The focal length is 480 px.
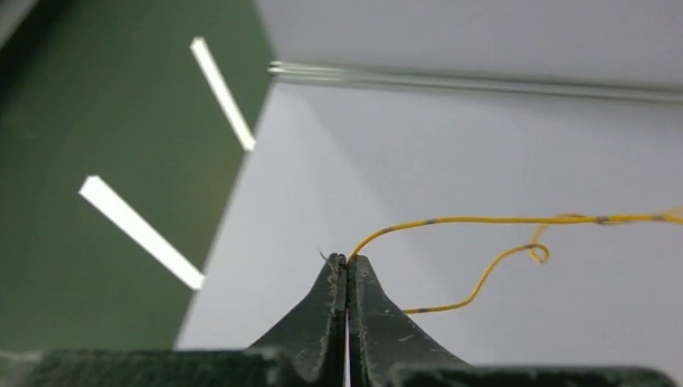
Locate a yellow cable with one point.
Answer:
(561, 222)

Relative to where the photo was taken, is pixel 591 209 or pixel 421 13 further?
pixel 421 13

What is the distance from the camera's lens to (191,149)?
43.90 inches

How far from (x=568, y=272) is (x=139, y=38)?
1.267 meters

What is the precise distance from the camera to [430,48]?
911 mm

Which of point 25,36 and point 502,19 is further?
point 25,36

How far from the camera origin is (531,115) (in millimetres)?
895

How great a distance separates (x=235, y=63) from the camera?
1.244 meters

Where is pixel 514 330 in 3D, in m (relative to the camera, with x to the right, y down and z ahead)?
(0.257, 0.203, 0.703)

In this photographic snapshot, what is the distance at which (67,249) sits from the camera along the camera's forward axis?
3.406 feet

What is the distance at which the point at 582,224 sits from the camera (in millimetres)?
770

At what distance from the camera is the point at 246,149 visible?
1073 mm

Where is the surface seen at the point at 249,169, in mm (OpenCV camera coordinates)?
(-176, -46, 936)

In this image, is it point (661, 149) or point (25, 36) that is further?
point (25, 36)

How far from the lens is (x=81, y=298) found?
96.5 cm

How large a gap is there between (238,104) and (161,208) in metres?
0.307

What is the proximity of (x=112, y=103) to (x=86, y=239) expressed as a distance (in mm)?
402

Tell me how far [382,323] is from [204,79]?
1240 millimetres
